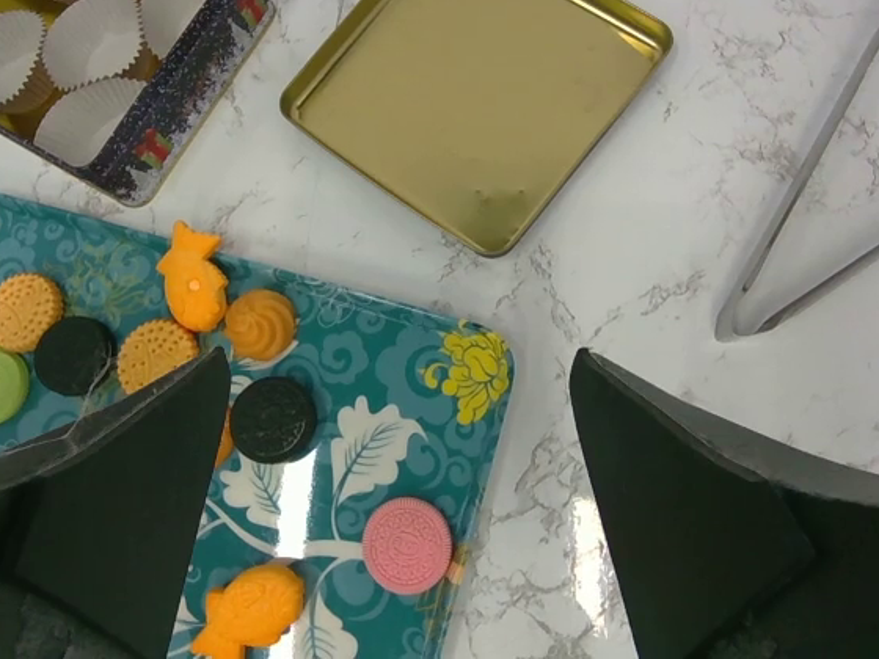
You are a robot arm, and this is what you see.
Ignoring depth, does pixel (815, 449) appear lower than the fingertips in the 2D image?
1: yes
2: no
1: yes
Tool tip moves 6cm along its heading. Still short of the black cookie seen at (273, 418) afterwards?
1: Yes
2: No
1: Yes
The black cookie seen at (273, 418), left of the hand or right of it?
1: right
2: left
2: left
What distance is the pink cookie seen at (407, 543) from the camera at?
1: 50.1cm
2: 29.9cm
2: 29.9cm
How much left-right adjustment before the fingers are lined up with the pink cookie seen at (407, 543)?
right by 0.4cm
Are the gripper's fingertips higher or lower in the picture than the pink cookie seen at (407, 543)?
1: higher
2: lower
1: higher
